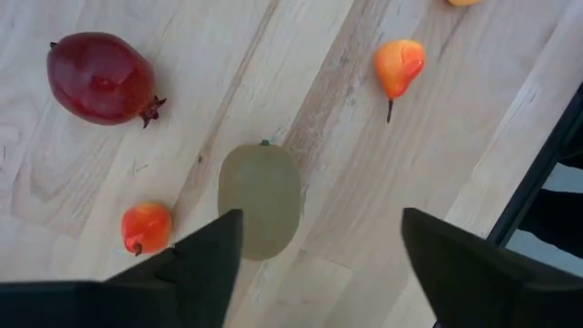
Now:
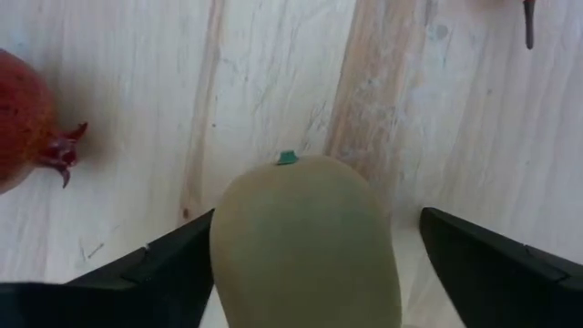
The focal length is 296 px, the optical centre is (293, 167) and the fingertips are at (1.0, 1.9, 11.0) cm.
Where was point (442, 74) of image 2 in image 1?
[349, 122]
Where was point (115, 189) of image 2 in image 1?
[164, 136]
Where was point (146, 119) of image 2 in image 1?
[193, 103]
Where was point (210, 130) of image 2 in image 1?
[225, 119]
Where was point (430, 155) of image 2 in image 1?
[335, 161]
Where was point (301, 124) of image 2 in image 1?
[274, 128]
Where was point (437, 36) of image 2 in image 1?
[351, 104]
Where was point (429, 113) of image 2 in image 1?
[339, 139]
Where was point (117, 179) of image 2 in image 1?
[168, 132]
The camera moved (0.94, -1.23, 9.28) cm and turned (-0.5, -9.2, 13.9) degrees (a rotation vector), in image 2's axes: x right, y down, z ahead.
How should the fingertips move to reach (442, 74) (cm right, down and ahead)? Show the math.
In image 1: (349, 122)
Lens distortion: small
Without the rotation = (349, 122) rotated by (0.5, 9.2, -13.9) degrees = (386, 99)
Parallax in x = 386 - 442 = -56 px
Pixels from centre = 386 - 293 = 93 px
Depth = (focal length * move right - pixels from centre * move ahead) / parallax = (296 * 0.94 - 93 * 9.28) / (-56) = (278.24 - 863.04) / (-56) = -584.8 / (-56) = 10.4 cm
Right of the camera = (x - centre x) * depth / focal length = (442 - 293) * 10.4 / 296 = 5.2 cm
Down from the camera = (y - centre y) * depth / focal length = (74 - 167) * 10.4 / 296 = -3.3 cm
From the fingertips = (right, down, depth) - fingertips = (5.2, -3.3, 10.4) - (1.0, 1.9, 11.0) = (4.2, -5.2, -0.6) cm
Would the fingertips close on that exact spot? no
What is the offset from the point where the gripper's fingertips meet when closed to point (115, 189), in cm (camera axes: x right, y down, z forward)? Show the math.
In image 1: (164, 136)
Lens distortion: small
Without the rotation = (164, 136) rotated by (0.5, 9.2, -13.9) degrees = (213, 160)
Parallax in x = 213 - 115 = 98 px
Pixels from centre = 213 - 293 = -80 px
Depth = (focal length * move right - pixels from centre * move ahead) / parallax = (296 * 0.94 - (-80) * 9.28) / 98 = (278.24 - (-742.4)) / 98 = 1020.64 / 98 = 10.4 cm
Right of the camera = (x - centre x) * depth / focal length = (115 - 293) * 10.4 / 296 = -6.3 cm
Down from the camera = (y - centre y) * depth / focal length = (189 - 167) * 10.4 / 296 = 0.8 cm
From the fingertips = (right, down, depth) - fingertips = (-6.3, 0.8, 10.4) - (1.0, 1.9, 11.0) = (-7.3, -1.1, -0.6) cm
Would the fingertips close on that exact spot? no
